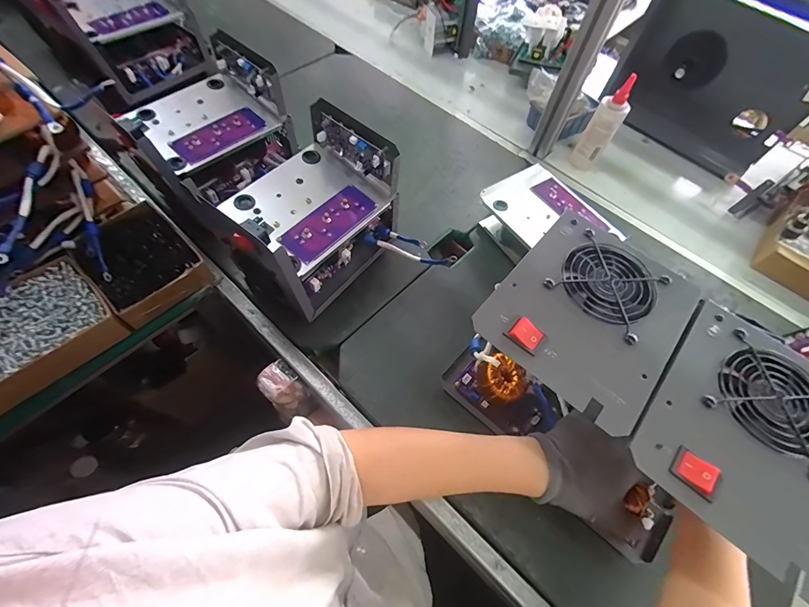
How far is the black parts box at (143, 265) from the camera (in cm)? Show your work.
Opposite edges: (109, 219), (175, 305)
Real size ≈ 16.4 cm
Apparent size = √((175 − 109)² + (305 − 219)²) = 108 px
Focal length ≈ 370 px
Distance from the camera = focal length × real size ÷ apparent size = 370 × 16.4 ÷ 108 = 56.2 cm
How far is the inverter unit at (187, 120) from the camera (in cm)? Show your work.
Opposite edges: (163, 25), (217, 206)
Real size ≈ 29.6 cm
Apparent size = √((217 − 163)² + (206 − 25)²) = 189 px
Distance from the camera = focal length × real size ÷ apparent size = 370 × 29.6 ÷ 189 = 57.9 cm
